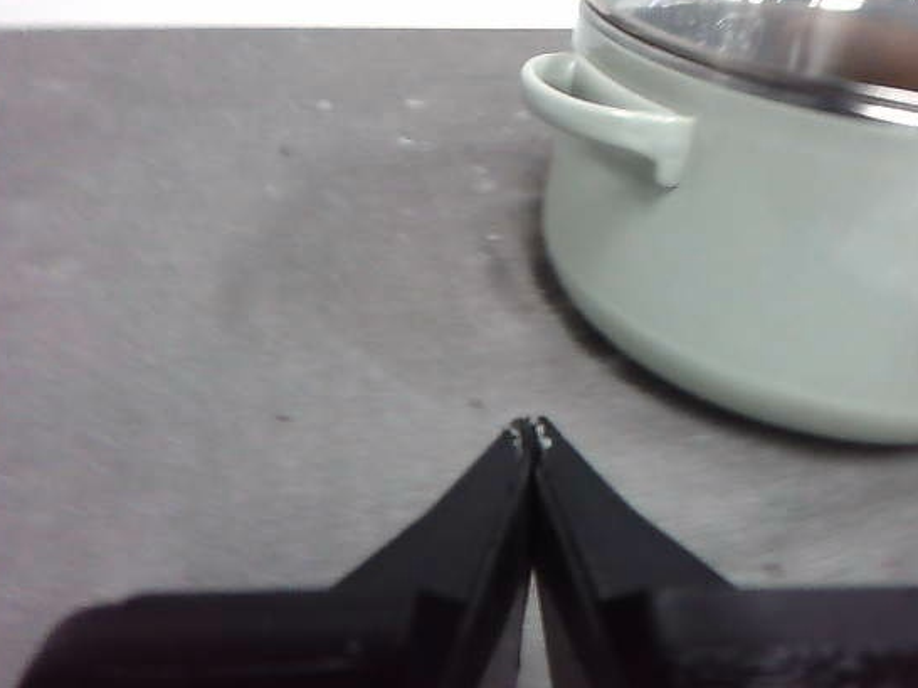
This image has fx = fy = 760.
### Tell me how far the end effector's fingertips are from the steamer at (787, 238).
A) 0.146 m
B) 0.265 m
A) 0.146 m

